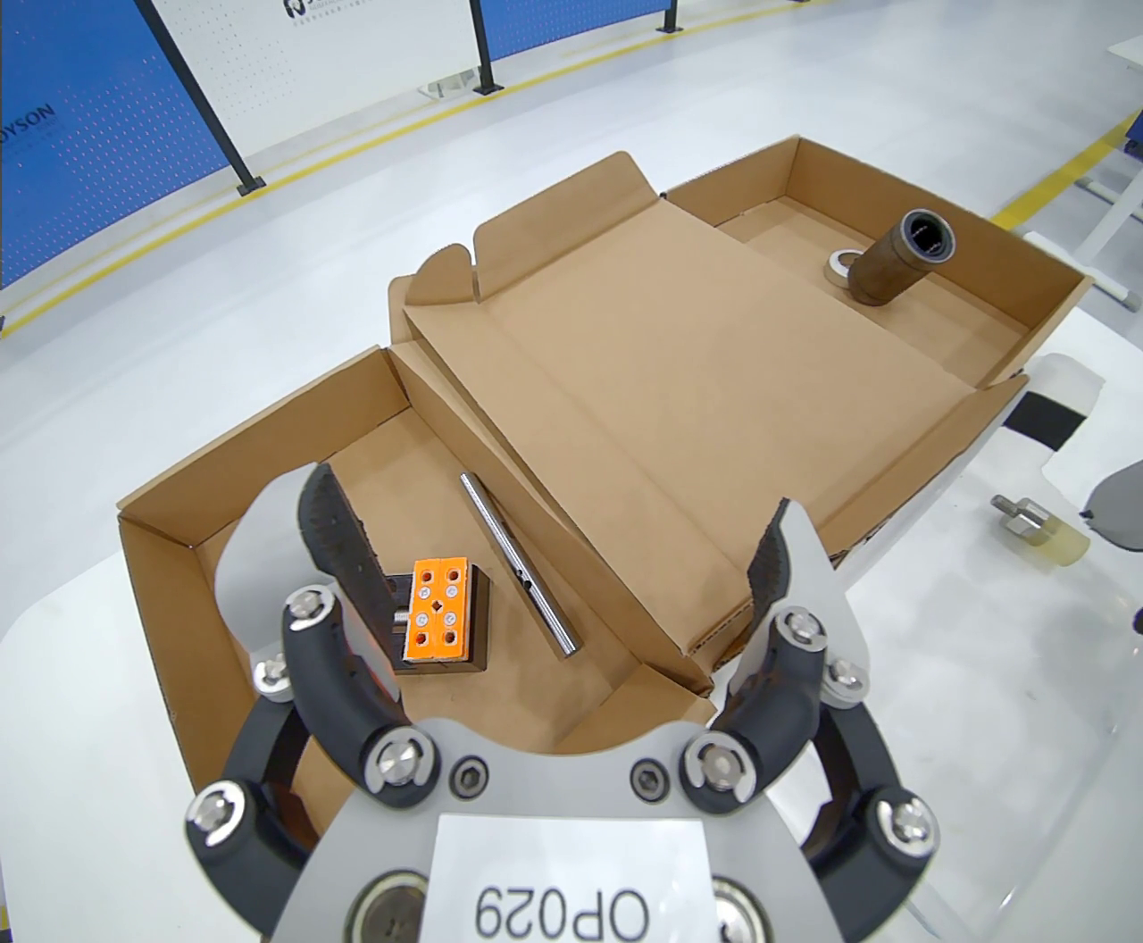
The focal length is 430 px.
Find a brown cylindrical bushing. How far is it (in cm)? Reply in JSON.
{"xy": [903, 254], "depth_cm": 33.8}
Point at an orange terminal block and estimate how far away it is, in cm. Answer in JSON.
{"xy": [437, 611], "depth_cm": 23.7}
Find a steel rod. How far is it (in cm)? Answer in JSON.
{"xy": [518, 563], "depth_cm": 28.7}
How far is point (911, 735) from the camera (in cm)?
22.9
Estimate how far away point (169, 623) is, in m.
0.25
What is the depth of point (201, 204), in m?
2.11
